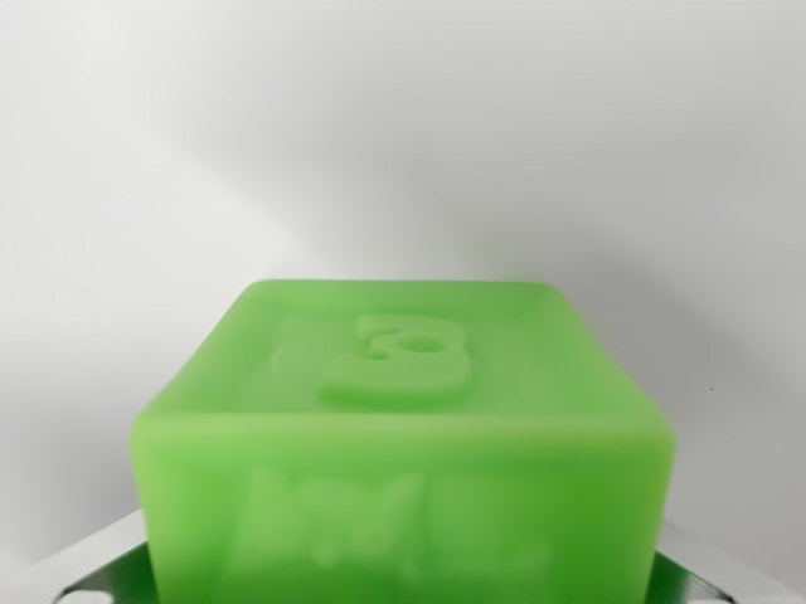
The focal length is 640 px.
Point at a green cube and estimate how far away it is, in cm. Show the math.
Pixel: (373, 441)
Edges: (132, 442), (673, 442)
Size in pixels = 673 - 132 = 541 px
Actual size ~ 5.8 cm
Depth = focal length * actual size / size in pixels = 640 * 5.8 / 541 = 6.9 cm
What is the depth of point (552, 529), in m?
0.073
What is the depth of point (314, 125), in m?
0.103
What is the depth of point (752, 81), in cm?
10.1
